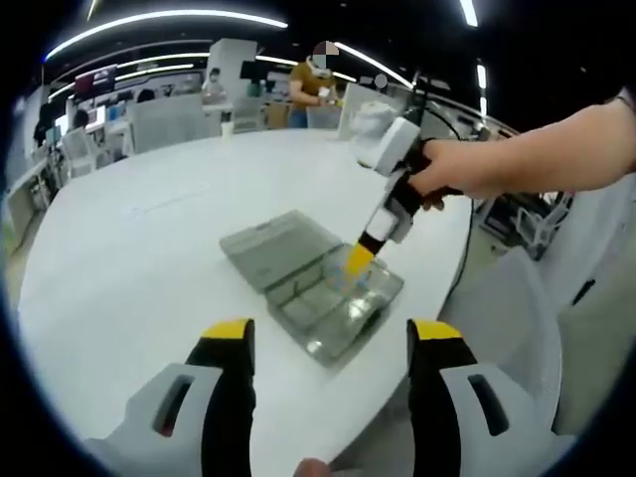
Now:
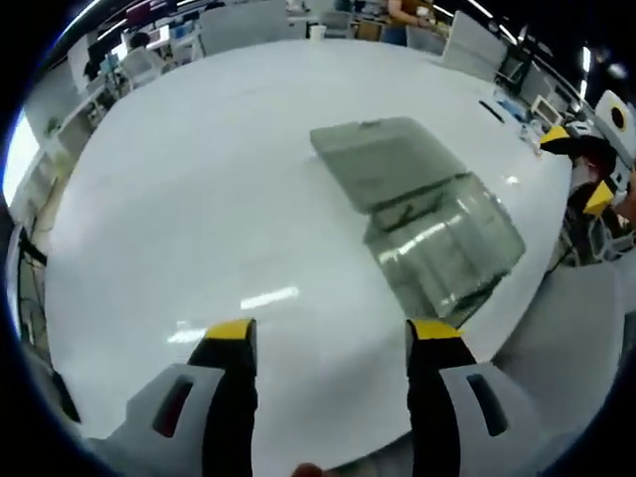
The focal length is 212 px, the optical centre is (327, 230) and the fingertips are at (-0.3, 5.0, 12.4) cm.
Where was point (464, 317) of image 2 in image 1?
[353, 354]
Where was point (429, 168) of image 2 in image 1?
[311, 248]
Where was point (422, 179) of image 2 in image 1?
[305, 259]
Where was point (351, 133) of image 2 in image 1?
[250, 236]
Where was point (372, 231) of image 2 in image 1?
[271, 305]
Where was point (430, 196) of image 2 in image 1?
[315, 268]
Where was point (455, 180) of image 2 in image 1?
[330, 253]
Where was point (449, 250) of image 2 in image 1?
[337, 306]
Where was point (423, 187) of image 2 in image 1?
[303, 265]
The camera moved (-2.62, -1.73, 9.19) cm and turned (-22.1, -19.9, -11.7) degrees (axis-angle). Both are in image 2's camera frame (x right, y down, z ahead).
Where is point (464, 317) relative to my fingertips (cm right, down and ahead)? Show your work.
Match in image 1: (353, 354)
Lens distortion: too large to triangulate
Depth ≈ 12.9 cm
Right of the camera ≈ 10.7 cm
Down from the camera ≈ 6.8 cm
From the fingertips = (right, down, depth) - fingertips = (10.7, 6.8, 12.9) - (-0.3, 5.0, 12.4) = (11.0, 1.8, 0.5) cm
Would closing now pinch that exact spot? no
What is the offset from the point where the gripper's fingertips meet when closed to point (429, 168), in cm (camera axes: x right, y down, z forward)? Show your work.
Match in image 1: (311, 248)
Lens distortion: too large to triangulate
Depth ≈ 22.6 cm
Right of the camera ≈ 12.3 cm
Down from the camera ≈ -7.5 cm
From the fingertips = (right, down, depth) - fingertips = (12.3, -7.5, 22.6) - (-0.3, 5.0, 12.4) = (12.6, -12.5, 10.2) cm
Would closing now pinch that exact spot? no
